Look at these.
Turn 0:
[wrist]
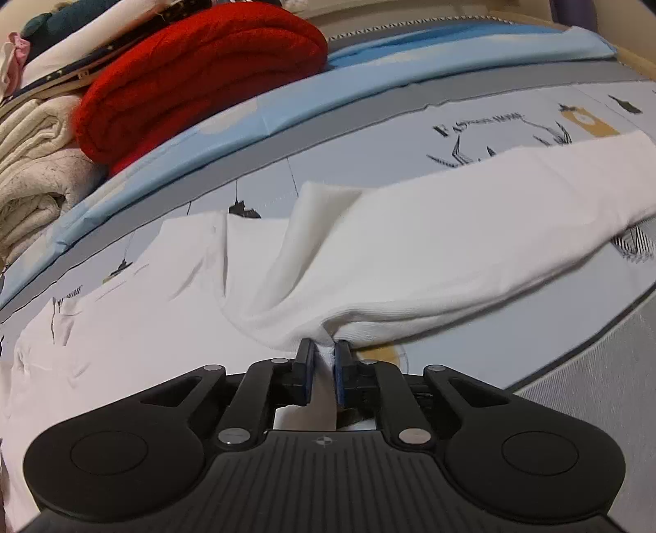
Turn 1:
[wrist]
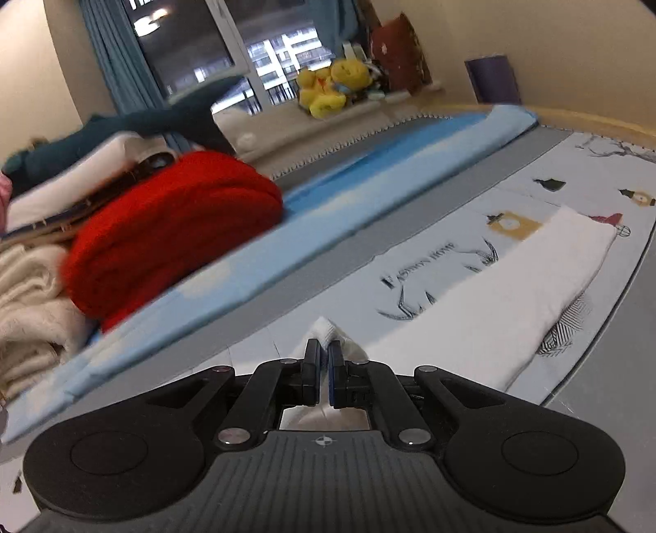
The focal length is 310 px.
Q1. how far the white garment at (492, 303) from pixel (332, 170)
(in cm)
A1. approx. 71.2 cm

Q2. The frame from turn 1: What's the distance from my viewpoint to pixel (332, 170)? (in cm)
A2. approx. 91.5 cm

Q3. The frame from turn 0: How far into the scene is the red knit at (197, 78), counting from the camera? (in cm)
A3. approx. 50.7 cm

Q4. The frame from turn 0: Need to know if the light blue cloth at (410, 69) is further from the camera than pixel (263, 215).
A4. yes

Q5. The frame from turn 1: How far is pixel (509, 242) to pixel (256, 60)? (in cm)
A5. approx. 202.3 cm

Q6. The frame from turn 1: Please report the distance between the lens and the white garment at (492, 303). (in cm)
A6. approx. 32.5 cm

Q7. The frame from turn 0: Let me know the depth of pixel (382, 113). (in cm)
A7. approx. 37.3 cm

